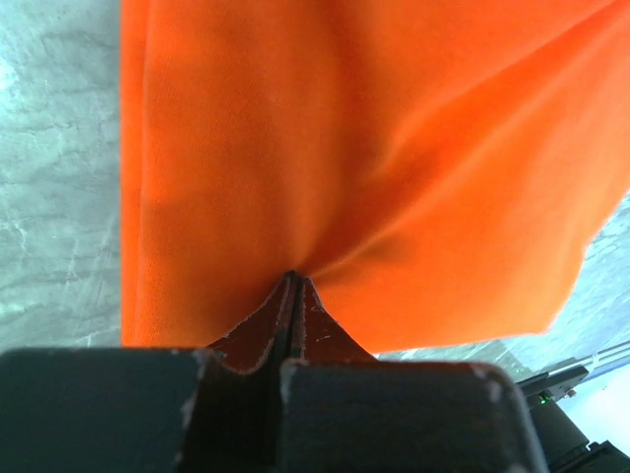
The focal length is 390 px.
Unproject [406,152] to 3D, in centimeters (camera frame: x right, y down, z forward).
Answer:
(3.1, -2.9, 12.8)

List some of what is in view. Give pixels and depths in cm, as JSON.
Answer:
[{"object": "shirt", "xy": [345, 147], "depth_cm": 11.9}]

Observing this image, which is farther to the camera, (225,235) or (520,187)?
(520,187)

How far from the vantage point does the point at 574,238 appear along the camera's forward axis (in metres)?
0.193

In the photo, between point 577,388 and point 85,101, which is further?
point 577,388

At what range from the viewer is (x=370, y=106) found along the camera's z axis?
113mm

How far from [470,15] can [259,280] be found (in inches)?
4.04

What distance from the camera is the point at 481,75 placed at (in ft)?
0.400

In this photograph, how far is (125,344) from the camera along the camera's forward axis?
140 millimetres

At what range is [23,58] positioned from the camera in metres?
0.080

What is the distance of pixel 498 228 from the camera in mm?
165

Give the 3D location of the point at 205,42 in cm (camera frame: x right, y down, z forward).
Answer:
(-2.4, -4.4, 8.6)

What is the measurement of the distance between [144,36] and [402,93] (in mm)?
69

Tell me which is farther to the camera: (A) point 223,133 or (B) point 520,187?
(B) point 520,187

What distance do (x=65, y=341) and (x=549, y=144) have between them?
0.636 ft

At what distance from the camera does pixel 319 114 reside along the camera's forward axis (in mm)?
109

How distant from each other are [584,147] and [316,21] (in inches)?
5.18

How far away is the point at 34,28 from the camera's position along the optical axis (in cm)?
7.7
